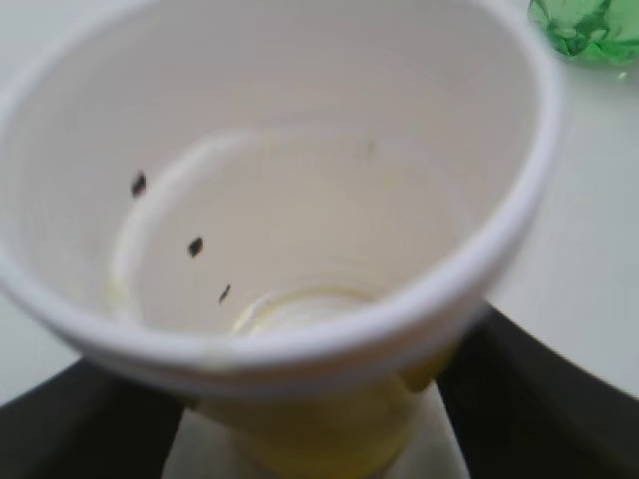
1. i need the depth for the spot at <31, 351>
1: 2.5 in
2: 5.3 in
2
2. What is the distance between the camera and the spot at <126, 457>?
1: 5.0 in
2: 3.1 in
2
3. Camera-to-spot at <444, 379> range?
1: 4.5 in
2: 17.1 in
3: 8.8 in
4: 33.3 in
1
